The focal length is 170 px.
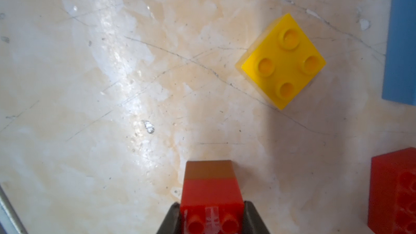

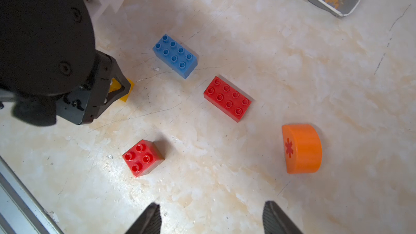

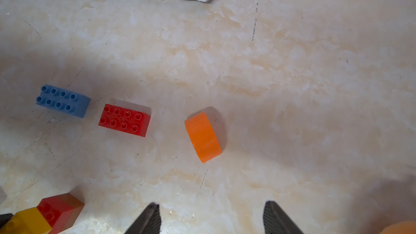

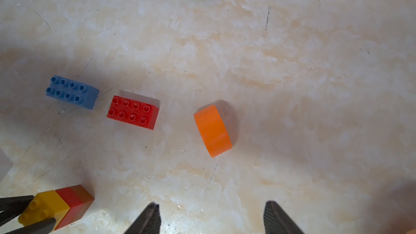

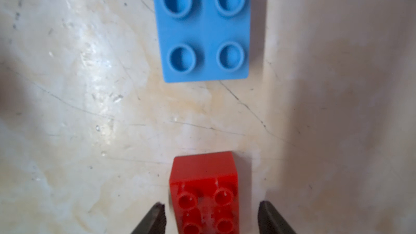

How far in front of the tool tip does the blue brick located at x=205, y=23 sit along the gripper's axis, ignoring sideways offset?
~0.3 inches
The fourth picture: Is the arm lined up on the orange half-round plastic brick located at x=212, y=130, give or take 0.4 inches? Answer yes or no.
no
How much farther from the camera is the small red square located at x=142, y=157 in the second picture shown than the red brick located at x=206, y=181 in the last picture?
5.4 inches
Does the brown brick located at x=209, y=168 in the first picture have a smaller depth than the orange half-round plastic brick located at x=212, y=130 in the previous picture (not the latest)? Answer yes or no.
yes
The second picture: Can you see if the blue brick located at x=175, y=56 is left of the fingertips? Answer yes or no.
yes
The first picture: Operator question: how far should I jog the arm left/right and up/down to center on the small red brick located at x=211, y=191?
right: 0.0 inches and up: 0.7 inches
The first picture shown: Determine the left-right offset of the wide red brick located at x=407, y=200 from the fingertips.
right: 5.3 inches
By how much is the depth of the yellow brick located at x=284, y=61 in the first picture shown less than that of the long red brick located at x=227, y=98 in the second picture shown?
6.5 inches
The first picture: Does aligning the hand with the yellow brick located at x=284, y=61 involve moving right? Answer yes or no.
yes
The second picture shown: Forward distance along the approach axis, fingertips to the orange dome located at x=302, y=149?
~4.7 inches
